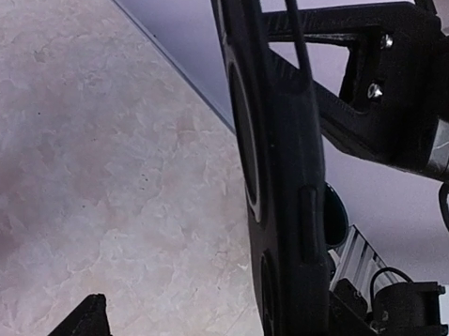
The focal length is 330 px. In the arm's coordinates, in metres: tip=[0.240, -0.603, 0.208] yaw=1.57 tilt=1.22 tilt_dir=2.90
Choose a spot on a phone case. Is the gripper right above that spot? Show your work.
Phone case: pixel (279, 155)
Spot straight below the gripper: (209, 309)
Offset right in the picture ≈ -0.017 m (as if seen from straight overhead; perspective puts the point's pixel right of the landing spot)
Offset up in the picture ≈ 0.018 m
Picture right, in the arm's axes = (cos(yaw), sin(yaw)) = (cos(1.57), sin(1.57)) = (0.001, 1.000)
Picture up, in the arm's axes = (-sin(yaw), cos(yaw)) = (-1.000, 0.001)
Move = offset right * picture right + offset up * picture up = -0.017 * (0.001, 1.000) + 0.018 * (-1.000, 0.001) = (-0.018, -0.017) m
Target = tip + move = (0.240, -0.603) + (-0.018, -0.017) = (0.222, -0.620) m
Length of the move = sqrt((-0.018)^2 + (-0.017)^2) = 0.025 m
Lined up (within 0.02 m)? 0.025 >= 0.02, so no
